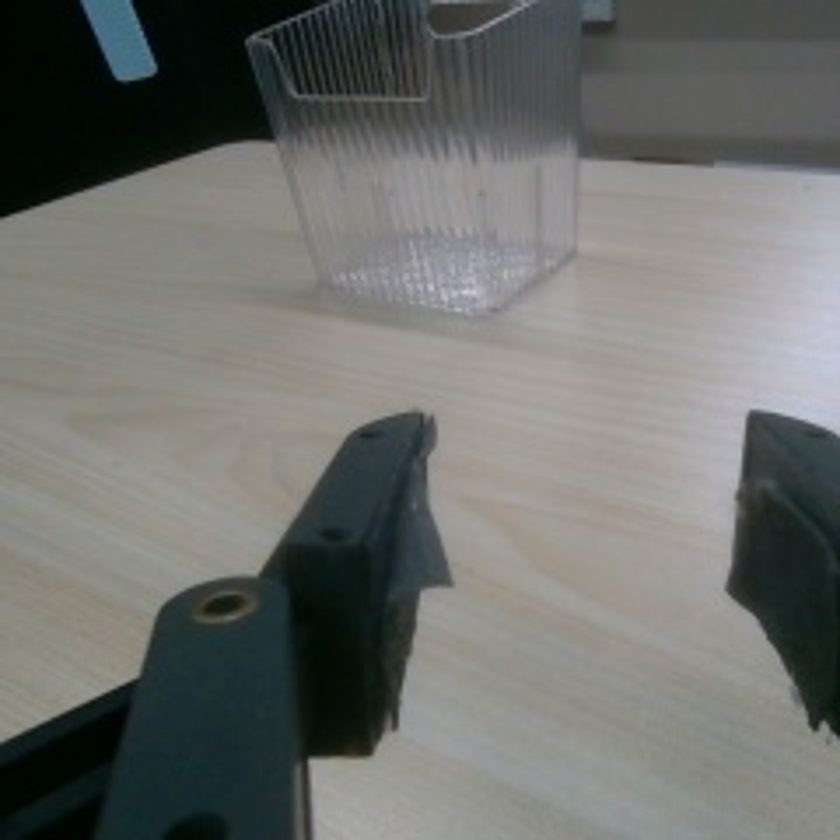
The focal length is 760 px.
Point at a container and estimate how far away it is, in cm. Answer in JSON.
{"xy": [453, 169], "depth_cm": 27.4}
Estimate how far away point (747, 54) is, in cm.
138.9
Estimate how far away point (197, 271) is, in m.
0.38
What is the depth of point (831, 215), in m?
0.37
